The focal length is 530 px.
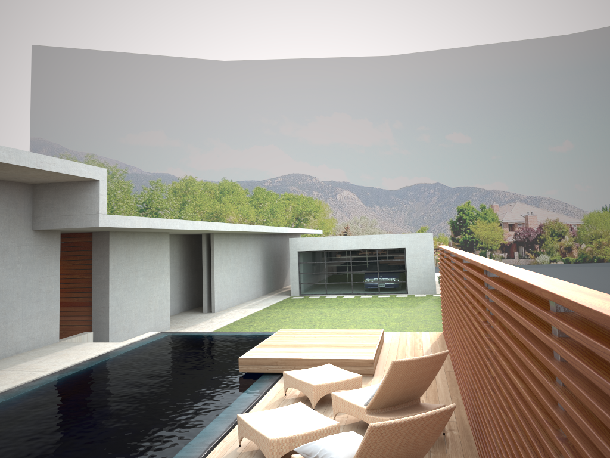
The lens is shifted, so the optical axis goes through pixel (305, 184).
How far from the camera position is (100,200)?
33.8 feet

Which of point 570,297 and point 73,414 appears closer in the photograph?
point 570,297

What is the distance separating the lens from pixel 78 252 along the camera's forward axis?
13596 mm

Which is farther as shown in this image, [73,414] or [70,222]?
[70,222]

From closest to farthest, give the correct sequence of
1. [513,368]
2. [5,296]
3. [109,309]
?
[513,368] < [5,296] < [109,309]

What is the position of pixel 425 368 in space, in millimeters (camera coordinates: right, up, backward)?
(1164, -1774, -5079)

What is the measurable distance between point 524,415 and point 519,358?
329mm

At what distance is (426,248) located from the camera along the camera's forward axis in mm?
24187

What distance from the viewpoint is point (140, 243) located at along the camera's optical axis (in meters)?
14.7

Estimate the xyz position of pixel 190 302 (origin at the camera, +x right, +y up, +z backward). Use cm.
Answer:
(-459, -472, -2119)

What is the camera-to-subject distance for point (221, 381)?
7.48m

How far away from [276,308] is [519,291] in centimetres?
1866

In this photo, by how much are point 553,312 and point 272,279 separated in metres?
26.5

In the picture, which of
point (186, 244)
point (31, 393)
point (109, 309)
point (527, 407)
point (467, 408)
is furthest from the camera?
point (186, 244)

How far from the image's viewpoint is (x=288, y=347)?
332 inches

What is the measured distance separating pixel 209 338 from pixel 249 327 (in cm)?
529

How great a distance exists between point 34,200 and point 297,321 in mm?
9232

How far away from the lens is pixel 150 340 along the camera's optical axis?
1092 cm

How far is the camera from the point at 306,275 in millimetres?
25343

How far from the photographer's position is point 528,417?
91.2 inches

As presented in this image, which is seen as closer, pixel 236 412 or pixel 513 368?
pixel 513 368

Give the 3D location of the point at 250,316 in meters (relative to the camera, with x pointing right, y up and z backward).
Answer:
(-1.93, -4.64, -18.60)

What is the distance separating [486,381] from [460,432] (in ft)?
5.72
